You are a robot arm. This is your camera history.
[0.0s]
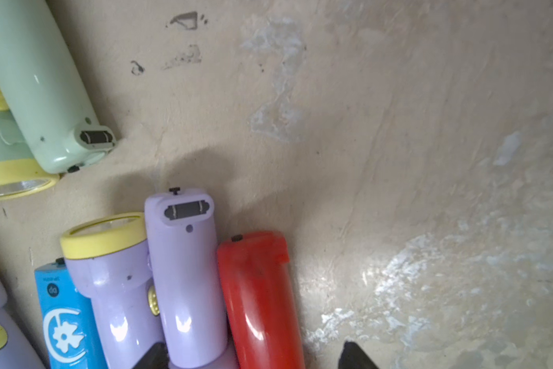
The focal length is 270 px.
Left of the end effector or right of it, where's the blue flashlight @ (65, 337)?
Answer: Left, no doubt.
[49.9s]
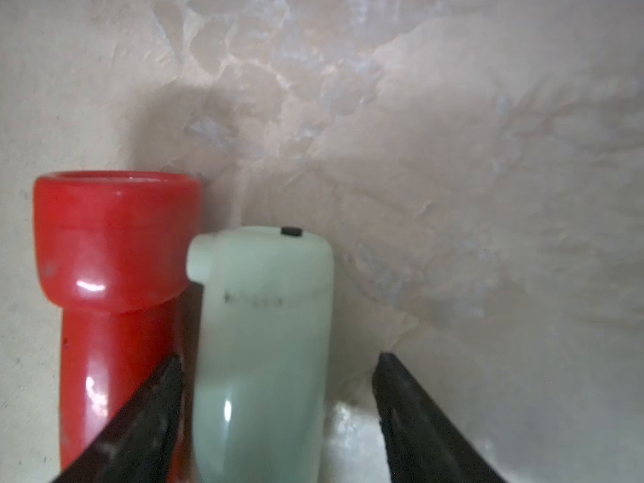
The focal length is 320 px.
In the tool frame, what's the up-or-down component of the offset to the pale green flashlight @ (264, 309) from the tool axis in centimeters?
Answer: 3.1 centimeters up.
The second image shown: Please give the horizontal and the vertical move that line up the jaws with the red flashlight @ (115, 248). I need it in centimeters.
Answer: Needs 4.3 centimeters left and 4.0 centimeters up to point at the red flashlight @ (115, 248).
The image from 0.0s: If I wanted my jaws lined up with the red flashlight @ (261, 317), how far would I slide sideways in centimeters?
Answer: Roughly 0.2 centimeters right.
